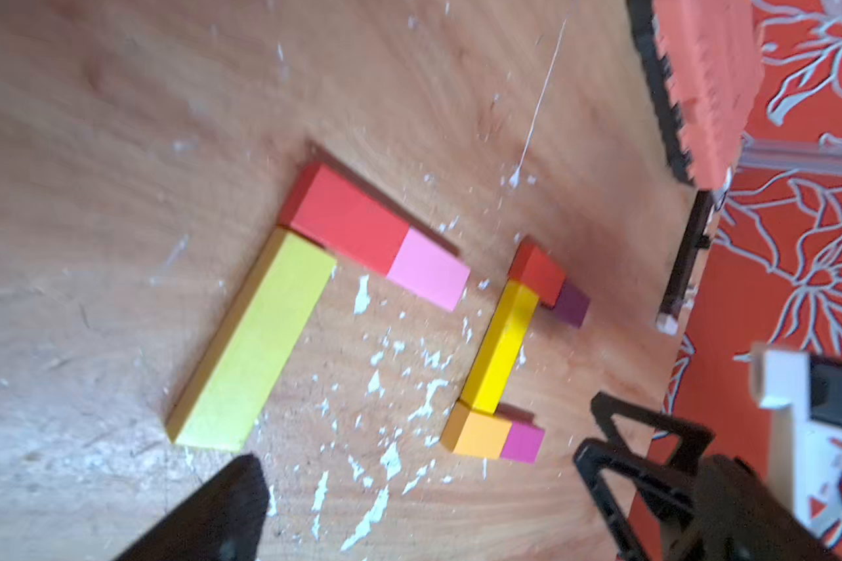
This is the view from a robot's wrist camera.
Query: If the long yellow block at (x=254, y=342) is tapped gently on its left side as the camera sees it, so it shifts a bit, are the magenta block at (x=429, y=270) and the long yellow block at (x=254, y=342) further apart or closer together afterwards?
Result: Closer together.
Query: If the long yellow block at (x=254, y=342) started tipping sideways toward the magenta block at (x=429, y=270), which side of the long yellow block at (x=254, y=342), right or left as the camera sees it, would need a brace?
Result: Right.
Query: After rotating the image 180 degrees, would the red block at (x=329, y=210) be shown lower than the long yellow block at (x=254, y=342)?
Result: Yes.
